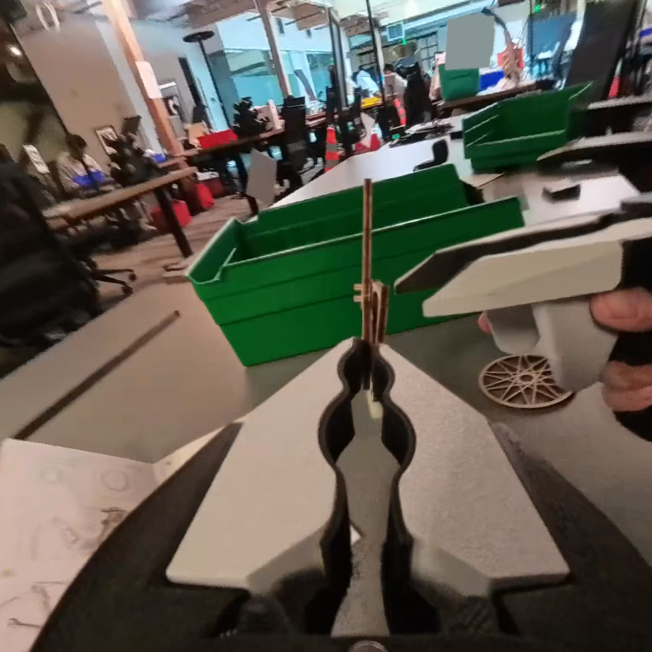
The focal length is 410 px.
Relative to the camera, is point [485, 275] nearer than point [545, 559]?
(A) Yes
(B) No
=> B
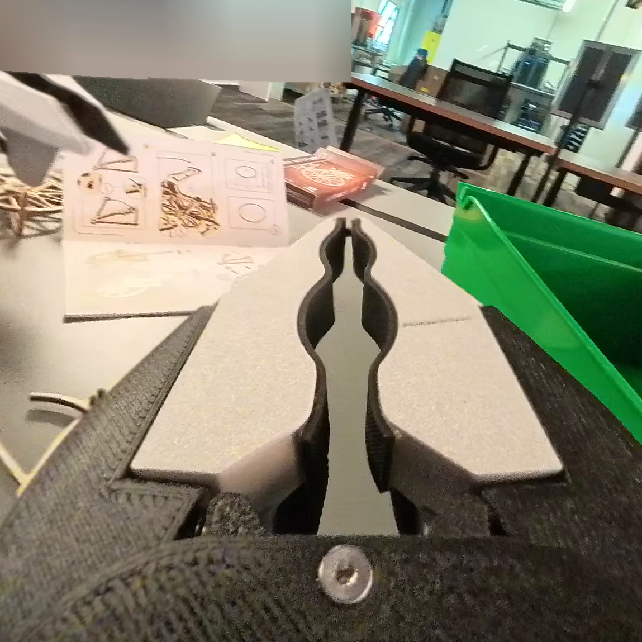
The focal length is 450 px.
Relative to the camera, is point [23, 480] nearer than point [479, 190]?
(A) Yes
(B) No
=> A
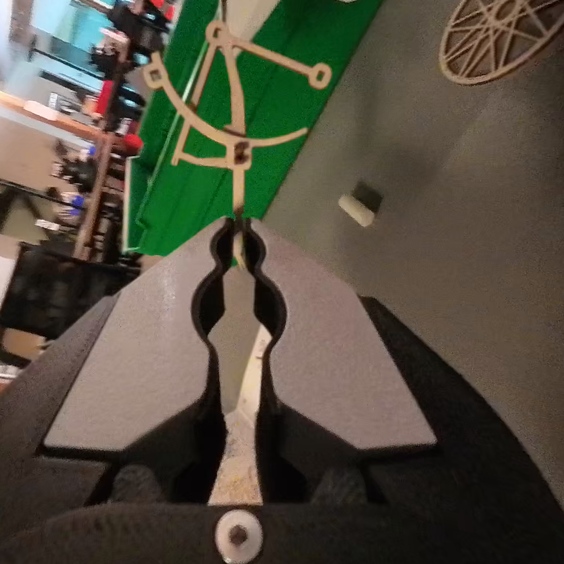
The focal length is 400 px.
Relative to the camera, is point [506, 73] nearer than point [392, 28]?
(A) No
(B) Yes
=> B
